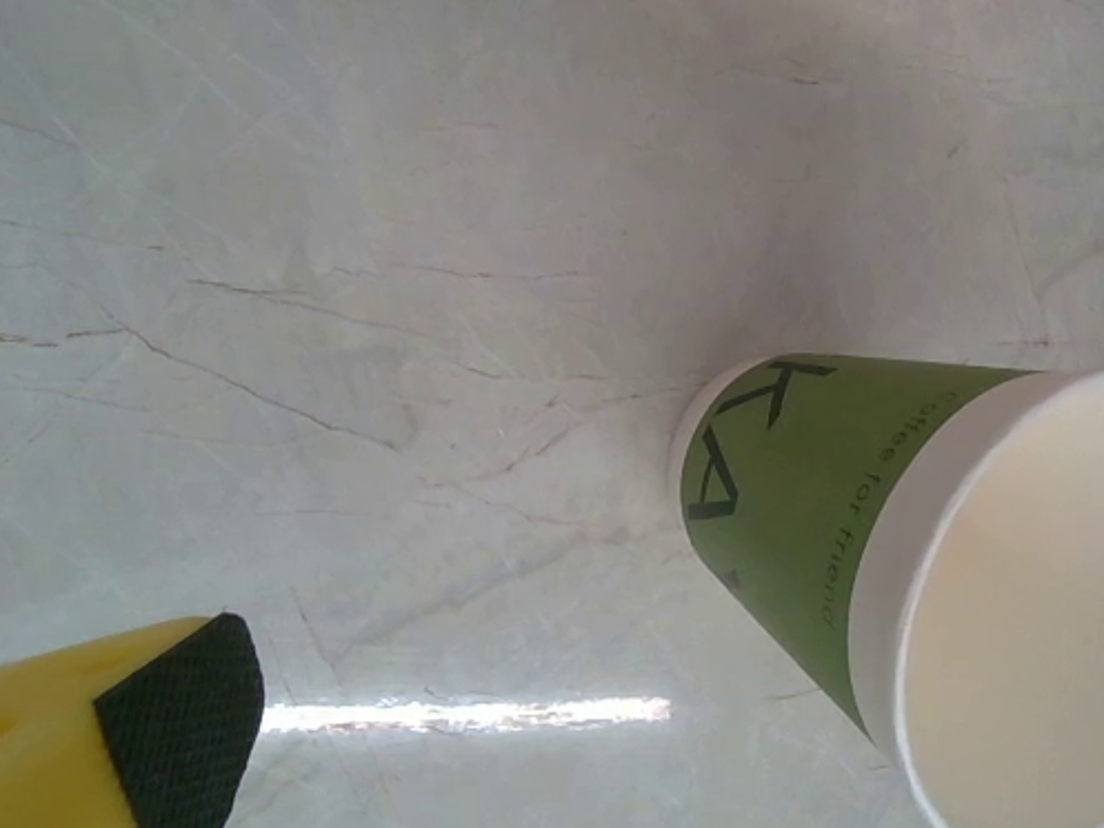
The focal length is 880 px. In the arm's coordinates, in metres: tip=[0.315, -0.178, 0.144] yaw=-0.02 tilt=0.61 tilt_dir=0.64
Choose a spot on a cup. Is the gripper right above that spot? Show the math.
Cup: pixel (978, 576)
Where the gripper would land: (421, 442)
Gap right in the image ≈ 0.109 m
Gap up in the image ≈ -0.031 m
Image right, in the arm's axes = (cos(yaw), sin(yaw)) = (cos(-0.02), sin(-0.02)) = (1.000, -0.020)
Image up, in the arm's axes = (-sin(yaw), cos(yaw)) = (0.020, 1.000)
Move = gap right · image right + gap up · image up = 0.109 · (1.000, -0.020) + (-0.031) · (0.020, 1.000) = (0.108, -0.033) m
Target = tip + move = (0.315, -0.178) + (0.108, -0.033) = (0.423, -0.211) m
Distance to move = √(0.108² + (-0.033)²) = 0.113 m
Lined up (within 0.02 m)? 0.113 ≥ 0.02, so no
